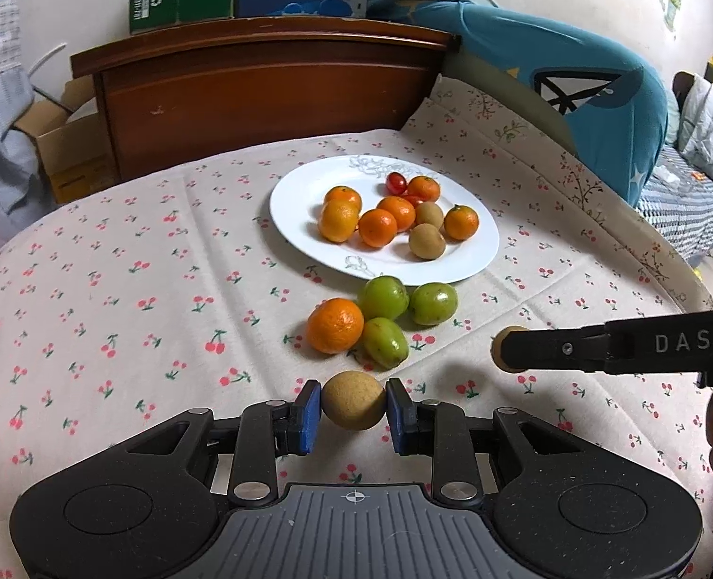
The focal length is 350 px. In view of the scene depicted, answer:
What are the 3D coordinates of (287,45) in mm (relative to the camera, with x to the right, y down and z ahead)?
(-80, -283, 332)

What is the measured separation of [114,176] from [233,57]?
0.20 m

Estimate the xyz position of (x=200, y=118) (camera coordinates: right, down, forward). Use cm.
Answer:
(-18.3, -20.4, 35.4)

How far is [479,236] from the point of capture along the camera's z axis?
0.29 meters

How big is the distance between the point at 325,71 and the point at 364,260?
11.09 inches

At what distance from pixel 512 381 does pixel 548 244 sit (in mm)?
187

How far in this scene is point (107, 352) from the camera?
0.18 m

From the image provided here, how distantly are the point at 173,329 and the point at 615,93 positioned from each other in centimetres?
43.3

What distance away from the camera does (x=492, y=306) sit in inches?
9.85

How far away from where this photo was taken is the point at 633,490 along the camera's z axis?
0.151ft

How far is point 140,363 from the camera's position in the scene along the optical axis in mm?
183

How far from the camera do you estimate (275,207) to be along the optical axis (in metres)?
0.28

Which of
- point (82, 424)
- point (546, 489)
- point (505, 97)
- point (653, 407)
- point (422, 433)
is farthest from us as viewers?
point (505, 97)

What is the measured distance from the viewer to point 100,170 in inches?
16.80

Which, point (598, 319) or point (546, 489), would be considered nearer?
point (546, 489)

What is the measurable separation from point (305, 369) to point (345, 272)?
0.238 ft

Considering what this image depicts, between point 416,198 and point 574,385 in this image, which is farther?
point 416,198

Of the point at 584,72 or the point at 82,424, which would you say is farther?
the point at 584,72

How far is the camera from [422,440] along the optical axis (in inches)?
3.93

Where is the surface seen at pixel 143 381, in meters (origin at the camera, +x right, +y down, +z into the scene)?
(-0.125, 0.053, 0.175)

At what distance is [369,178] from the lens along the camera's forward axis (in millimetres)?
357

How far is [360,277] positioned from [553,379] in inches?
6.05

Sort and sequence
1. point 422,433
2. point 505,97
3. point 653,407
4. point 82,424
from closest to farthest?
point 422,433 → point 82,424 → point 653,407 → point 505,97
